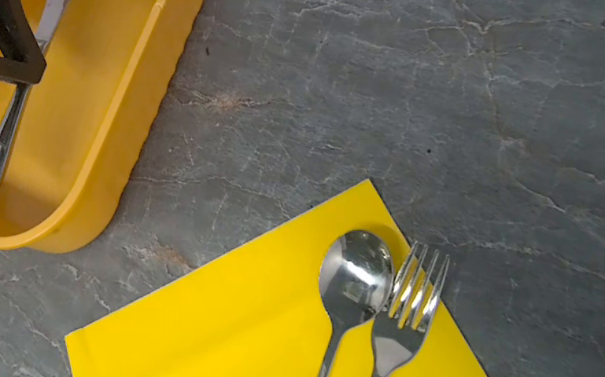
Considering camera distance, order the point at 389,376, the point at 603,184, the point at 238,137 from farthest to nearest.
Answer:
the point at 238,137
the point at 603,184
the point at 389,376

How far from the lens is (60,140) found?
34.4 centimetres

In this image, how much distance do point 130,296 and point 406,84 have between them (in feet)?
0.653

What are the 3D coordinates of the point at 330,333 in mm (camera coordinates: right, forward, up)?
(11, 291, -69)

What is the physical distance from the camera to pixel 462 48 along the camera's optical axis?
1.097 feet

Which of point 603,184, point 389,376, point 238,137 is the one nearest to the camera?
point 389,376

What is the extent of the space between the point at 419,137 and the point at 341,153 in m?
0.042

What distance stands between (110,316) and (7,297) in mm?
78

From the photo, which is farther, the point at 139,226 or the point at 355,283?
the point at 139,226

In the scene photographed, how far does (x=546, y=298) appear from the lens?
288mm

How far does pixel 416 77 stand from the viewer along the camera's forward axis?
1.088 ft

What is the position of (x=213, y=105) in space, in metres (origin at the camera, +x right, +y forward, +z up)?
(-0.059, 0.341, 0.051)

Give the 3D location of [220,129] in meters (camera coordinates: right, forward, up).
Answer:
(-0.053, 0.335, 0.035)

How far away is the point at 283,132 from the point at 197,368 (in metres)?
0.138

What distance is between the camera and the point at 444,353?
0.929 ft

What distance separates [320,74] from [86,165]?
6.07 inches

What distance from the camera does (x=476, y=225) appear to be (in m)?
0.302

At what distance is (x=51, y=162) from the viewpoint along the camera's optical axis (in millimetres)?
339

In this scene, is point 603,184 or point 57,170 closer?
point 603,184

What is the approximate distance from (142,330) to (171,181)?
8.7 centimetres

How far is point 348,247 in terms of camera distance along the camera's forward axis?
0.942ft

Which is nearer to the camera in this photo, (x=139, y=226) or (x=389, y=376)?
(x=389, y=376)

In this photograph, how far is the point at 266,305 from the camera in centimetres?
29.7
